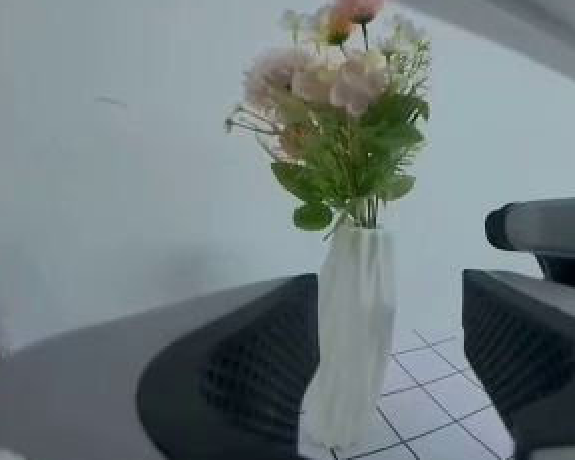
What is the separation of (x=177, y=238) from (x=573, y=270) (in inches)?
19.17

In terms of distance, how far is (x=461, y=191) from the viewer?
20.84 inches

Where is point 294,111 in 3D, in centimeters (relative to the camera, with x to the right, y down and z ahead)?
(0.2, -7.8, 19.7)

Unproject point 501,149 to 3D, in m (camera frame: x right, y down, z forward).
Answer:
(0.446, -0.150, 0.519)

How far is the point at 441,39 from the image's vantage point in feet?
1.456

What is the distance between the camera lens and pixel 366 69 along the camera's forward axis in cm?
17.1

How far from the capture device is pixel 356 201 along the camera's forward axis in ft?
0.707

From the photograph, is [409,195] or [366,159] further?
[409,195]

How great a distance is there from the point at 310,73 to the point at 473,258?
566 millimetres

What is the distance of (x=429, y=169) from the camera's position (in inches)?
20.02

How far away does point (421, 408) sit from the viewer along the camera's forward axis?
31.8cm

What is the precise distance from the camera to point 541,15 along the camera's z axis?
0.439m

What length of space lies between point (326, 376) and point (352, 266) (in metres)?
0.092

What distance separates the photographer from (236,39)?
42.1 centimetres

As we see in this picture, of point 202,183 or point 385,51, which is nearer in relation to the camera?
point 385,51

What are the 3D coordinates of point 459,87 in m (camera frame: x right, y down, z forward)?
(0.323, -0.267, 0.473)

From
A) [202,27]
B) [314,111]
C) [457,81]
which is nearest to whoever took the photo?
[314,111]

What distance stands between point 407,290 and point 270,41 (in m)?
0.506

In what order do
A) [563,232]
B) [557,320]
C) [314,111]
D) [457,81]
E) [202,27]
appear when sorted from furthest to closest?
[457,81] > [202,27] > [314,111] > [563,232] > [557,320]

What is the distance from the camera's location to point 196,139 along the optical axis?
458 mm

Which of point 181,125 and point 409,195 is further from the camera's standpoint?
point 409,195

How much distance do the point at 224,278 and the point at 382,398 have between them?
290mm
